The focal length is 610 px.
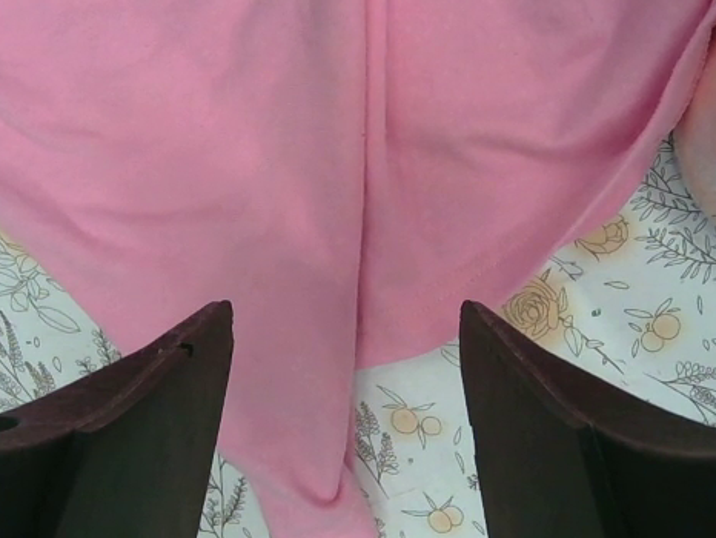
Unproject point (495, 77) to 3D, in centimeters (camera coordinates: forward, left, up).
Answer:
(21.1, -4.9, 6.8)

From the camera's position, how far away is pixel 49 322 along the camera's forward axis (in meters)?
0.26

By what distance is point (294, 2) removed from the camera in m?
0.21

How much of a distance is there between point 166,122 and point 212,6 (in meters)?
0.05

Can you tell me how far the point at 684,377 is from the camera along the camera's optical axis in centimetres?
23.1

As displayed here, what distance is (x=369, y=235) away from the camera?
220 mm

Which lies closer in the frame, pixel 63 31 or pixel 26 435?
pixel 26 435

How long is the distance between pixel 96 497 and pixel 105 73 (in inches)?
7.79

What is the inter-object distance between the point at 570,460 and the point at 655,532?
0.02 m

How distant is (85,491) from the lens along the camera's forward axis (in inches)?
2.74

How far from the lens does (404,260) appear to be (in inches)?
8.91

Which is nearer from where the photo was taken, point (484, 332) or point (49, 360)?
point (484, 332)

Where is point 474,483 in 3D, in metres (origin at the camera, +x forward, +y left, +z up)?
(0.253, -0.048, -0.088)

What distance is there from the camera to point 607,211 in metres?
0.21

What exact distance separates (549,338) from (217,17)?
0.571 feet

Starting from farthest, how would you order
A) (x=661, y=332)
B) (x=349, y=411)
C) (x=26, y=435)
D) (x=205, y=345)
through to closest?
(x=349, y=411) > (x=661, y=332) > (x=205, y=345) > (x=26, y=435)

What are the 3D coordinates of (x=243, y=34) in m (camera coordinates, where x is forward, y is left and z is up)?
(0.217, 0.042, 0.086)

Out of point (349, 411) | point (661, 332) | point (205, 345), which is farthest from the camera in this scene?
point (349, 411)

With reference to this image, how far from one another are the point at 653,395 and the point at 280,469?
14.7 cm

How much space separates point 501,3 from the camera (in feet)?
0.67

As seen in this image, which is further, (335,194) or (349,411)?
(349,411)

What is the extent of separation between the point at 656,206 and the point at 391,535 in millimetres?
172

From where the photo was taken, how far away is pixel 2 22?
227 millimetres
